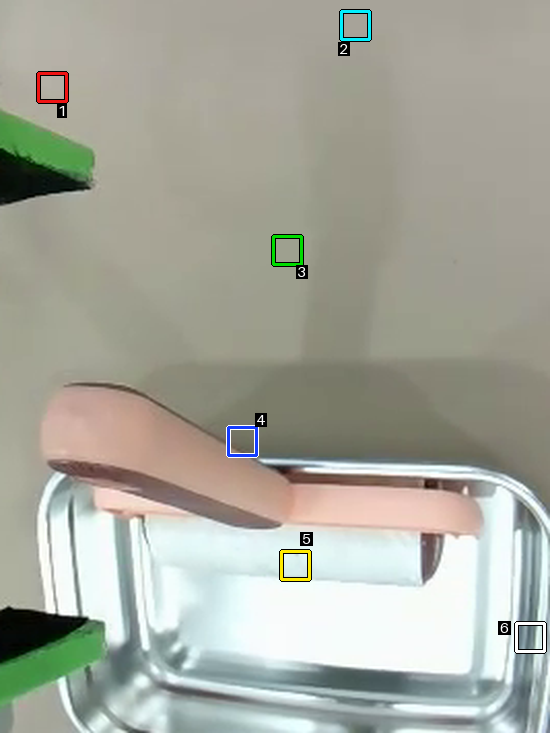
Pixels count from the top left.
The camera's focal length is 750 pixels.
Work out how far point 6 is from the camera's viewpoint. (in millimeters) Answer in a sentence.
I'd estimate 248 mm.
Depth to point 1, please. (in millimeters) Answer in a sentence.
The camera is 310 mm from point 1.
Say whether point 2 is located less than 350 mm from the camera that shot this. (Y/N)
Y
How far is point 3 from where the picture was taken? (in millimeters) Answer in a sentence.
I'd say 285 mm.
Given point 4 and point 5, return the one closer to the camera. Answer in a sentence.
It's point 5.
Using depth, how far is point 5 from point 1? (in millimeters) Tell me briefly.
~229 mm
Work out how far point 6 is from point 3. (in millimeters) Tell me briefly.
Roughly 171 mm.
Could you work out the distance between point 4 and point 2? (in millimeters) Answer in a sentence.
They're about 171 mm apart.
